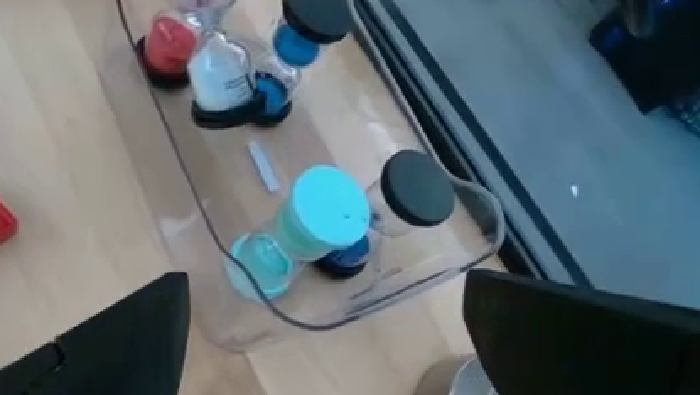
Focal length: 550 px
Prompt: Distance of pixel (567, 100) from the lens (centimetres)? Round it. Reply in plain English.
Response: Relative to the camera, pixel (567, 100) sits at a depth of 236 centimetres.

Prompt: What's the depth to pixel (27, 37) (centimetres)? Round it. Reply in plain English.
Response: Looking through the camera, pixel (27, 37) is about 34 centimetres away.

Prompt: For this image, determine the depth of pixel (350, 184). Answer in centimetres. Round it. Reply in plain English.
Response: Looking through the camera, pixel (350, 184) is about 29 centimetres away.

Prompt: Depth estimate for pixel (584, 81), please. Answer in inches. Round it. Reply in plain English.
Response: In this image, the depth of pixel (584, 81) is roughly 98 inches.

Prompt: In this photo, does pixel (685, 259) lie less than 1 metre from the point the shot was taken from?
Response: No.

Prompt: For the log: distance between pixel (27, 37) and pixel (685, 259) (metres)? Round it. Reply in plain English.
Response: In the real scene, pixel (27, 37) and pixel (685, 259) are separated by 2.46 metres, point to point.

